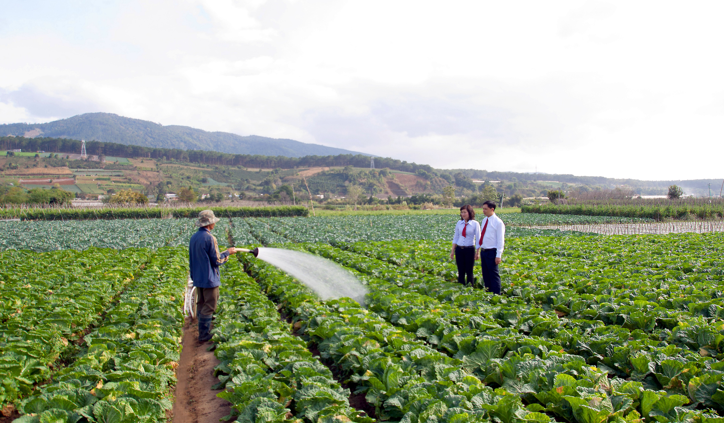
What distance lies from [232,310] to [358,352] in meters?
2.93

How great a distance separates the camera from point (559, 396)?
3178 millimetres

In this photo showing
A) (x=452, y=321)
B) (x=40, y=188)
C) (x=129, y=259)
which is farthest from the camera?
(x=40, y=188)

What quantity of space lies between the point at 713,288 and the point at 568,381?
554cm

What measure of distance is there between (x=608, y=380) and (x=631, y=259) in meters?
8.51

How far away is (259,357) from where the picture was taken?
431 cm

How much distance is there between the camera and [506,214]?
39.7 meters

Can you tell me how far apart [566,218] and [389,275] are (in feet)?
93.4

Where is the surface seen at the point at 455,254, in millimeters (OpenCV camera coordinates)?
(2081, 945, 8047)

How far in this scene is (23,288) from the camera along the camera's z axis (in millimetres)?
7309

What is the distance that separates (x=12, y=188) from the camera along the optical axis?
63.5 meters

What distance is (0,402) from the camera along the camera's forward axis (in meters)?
3.61

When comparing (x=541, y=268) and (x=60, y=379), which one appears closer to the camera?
(x=60, y=379)

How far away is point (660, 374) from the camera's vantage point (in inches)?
142

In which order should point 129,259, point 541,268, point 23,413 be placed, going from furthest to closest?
1. point 129,259
2. point 541,268
3. point 23,413

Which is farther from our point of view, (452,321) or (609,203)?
(609,203)

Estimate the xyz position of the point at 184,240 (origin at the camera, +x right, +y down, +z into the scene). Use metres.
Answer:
(-9.14, 1.51, 18.67)

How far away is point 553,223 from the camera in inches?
1123

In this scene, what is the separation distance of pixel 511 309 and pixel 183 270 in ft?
26.7

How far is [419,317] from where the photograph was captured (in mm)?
5320

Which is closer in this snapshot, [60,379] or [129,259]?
[60,379]

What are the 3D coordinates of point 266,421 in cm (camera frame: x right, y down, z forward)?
(-78, 171, 296)

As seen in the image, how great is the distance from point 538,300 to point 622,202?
3874 cm
